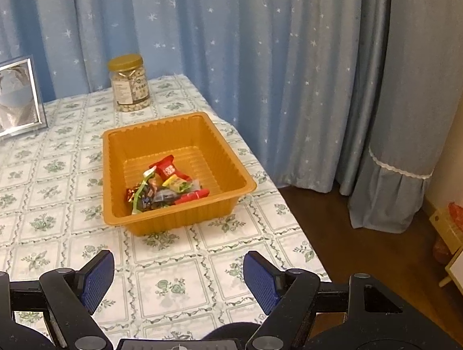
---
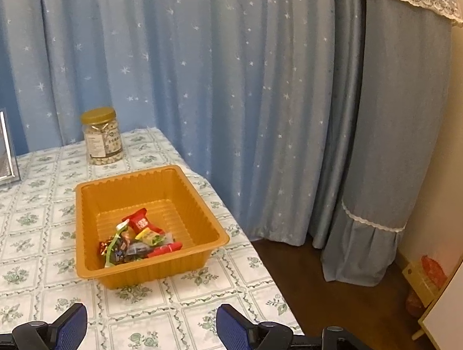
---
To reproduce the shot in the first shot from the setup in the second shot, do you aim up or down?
Down
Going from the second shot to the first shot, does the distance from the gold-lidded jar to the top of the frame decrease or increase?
Decrease
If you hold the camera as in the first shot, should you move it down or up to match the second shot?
Up
